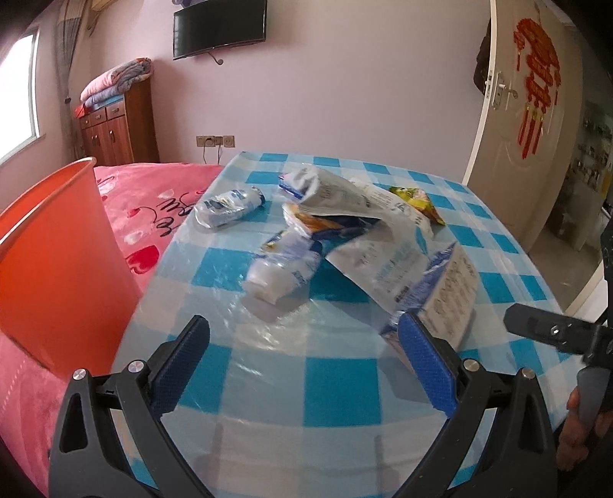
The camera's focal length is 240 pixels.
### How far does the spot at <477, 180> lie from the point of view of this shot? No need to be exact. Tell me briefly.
I'd estimate 0.93 meters.

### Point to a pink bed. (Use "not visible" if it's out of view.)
<153, 199>

